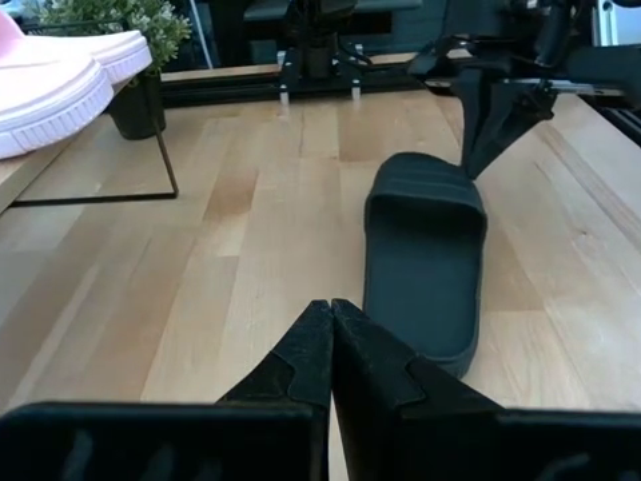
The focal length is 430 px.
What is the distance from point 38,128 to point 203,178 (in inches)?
11.09

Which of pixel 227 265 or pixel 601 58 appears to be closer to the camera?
pixel 601 58

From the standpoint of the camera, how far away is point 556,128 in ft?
1.80

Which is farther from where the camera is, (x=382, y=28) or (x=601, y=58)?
(x=382, y=28)

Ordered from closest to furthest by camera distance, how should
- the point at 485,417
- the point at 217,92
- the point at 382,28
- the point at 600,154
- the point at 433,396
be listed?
the point at 485,417 → the point at 433,396 → the point at 600,154 → the point at 217,92 → the point at 382,28

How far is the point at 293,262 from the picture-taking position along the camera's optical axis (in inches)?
14.95

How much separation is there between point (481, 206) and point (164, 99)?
549mm

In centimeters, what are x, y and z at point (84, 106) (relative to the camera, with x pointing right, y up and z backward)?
(-13.6, 7.8, -24.1)

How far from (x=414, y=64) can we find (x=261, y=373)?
401 millimetres

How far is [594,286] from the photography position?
0.34 m

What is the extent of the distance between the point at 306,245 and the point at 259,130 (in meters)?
0.27

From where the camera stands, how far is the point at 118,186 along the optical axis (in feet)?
1.66

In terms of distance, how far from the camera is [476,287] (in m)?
0.33

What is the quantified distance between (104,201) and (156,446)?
1.670ft

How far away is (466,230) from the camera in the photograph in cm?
35.3

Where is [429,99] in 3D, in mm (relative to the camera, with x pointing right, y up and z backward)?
(158, 207, -647)

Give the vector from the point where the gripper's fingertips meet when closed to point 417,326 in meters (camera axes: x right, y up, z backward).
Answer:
(0.064, -0.040, -0.195)

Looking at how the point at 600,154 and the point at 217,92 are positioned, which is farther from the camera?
the point at 217,92

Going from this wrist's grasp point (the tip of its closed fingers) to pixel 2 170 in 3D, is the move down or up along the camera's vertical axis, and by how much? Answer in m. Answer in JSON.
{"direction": "up", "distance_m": 0.060}

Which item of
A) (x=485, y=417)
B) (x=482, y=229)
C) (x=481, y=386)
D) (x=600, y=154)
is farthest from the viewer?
(x=600, y=154)

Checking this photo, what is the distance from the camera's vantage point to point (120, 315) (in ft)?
1.12

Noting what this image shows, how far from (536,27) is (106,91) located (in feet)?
0.97

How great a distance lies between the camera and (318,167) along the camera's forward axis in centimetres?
50.8

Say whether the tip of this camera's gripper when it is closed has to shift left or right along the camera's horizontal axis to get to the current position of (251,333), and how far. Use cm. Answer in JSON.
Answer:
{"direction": "left", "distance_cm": 5.4}

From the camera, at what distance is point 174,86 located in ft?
2.33

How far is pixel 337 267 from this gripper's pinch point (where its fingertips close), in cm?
26.3

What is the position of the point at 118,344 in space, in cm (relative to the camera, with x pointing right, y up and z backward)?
(-15.4, -7.9, -31.8)
